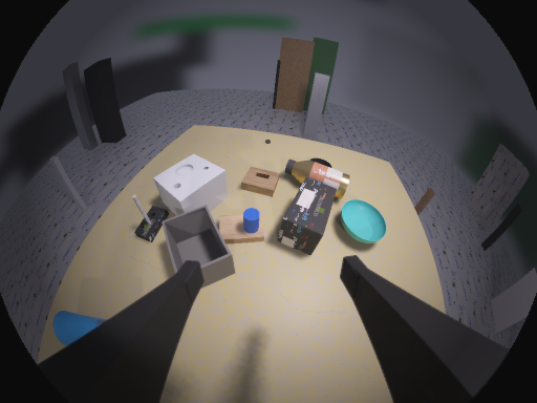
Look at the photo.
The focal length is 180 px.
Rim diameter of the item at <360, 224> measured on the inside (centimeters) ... 8.7
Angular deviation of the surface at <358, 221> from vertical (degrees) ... 89
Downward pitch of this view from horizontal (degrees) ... 46
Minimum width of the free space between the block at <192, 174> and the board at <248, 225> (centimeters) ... 2.7
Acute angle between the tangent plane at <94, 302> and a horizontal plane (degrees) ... 0
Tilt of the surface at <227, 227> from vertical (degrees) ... 90
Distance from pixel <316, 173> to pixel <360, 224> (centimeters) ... 12.2
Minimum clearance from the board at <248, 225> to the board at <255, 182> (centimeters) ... 5.4
